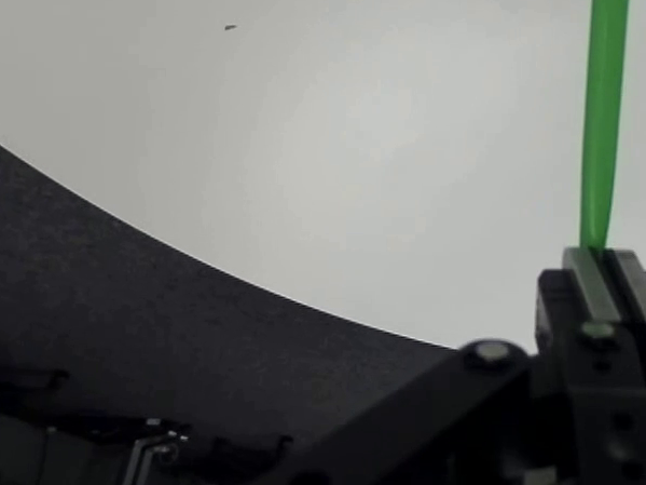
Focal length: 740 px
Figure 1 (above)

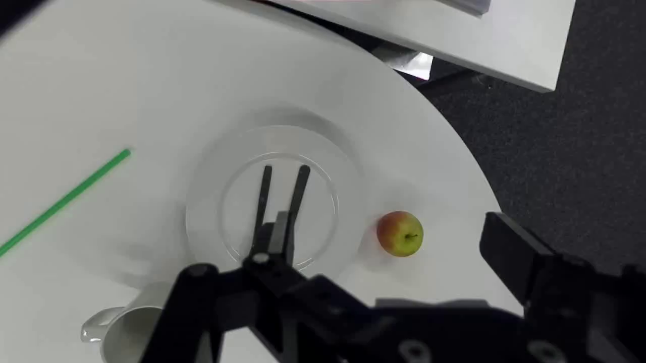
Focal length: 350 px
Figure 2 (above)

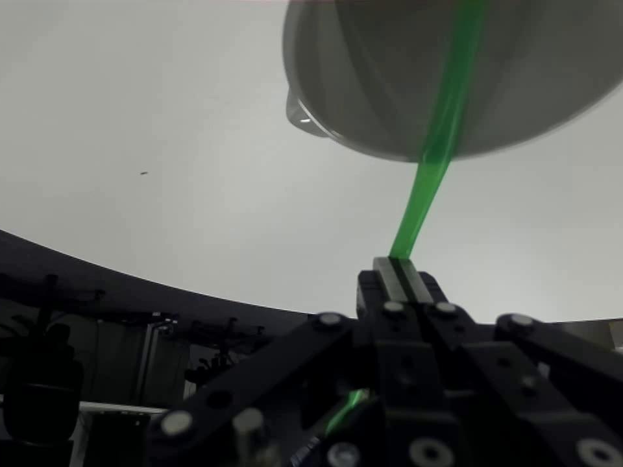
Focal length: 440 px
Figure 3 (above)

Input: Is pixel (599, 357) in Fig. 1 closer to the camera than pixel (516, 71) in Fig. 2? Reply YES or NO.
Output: YES.
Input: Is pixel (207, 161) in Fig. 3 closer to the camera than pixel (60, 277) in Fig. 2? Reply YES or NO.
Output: YES.
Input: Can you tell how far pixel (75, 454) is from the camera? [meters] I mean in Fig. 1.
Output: 4.14
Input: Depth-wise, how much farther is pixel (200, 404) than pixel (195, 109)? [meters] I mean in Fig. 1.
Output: 2.96
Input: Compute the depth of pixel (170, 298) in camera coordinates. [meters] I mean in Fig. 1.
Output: 2.56
